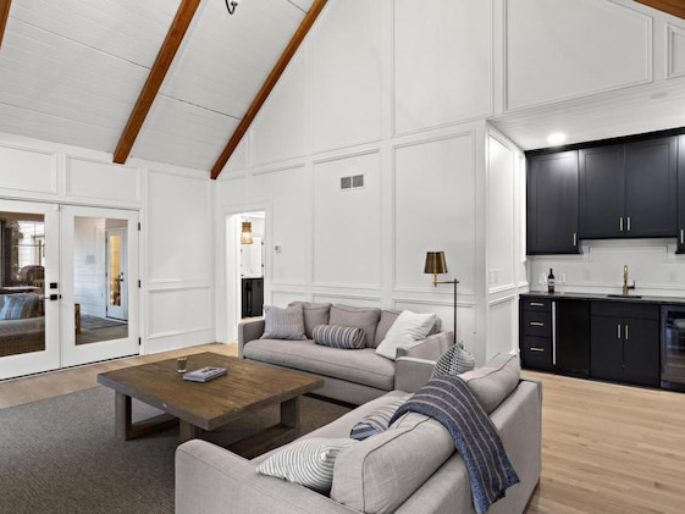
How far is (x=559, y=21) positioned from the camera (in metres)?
3.73

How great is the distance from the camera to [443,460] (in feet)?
4.80

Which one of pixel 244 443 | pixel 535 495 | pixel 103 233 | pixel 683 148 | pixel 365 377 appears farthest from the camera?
pixel 103 233

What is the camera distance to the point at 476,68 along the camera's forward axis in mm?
4225

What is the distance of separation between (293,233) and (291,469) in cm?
456

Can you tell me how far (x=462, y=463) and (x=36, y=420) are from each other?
375 cm

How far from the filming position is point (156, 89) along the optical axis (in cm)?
517

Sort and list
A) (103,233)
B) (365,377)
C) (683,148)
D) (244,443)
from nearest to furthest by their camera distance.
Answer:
(244,443), (365,377), (683,148), (103,233)

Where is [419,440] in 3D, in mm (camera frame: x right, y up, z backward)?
(259, -613, -1386)

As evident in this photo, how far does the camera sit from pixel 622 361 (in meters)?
4.34

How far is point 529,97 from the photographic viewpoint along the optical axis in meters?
3.90

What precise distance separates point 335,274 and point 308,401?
1789 millimetres

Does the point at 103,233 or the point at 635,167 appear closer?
the point at 635,167

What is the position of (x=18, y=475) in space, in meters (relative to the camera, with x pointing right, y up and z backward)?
(-2.04, -1.38, -2.73)

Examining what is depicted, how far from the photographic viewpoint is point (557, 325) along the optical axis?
15.6 ft

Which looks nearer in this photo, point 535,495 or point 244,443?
point 535,495

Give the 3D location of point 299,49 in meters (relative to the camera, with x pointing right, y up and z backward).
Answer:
(-0.58, 2.87, -5.79)

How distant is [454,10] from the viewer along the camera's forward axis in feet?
14.3

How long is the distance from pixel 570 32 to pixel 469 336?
118 inches

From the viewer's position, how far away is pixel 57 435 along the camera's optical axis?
3317 mm

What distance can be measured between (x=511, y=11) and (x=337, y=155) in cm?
240

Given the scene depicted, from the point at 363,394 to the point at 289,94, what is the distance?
14.0 ft
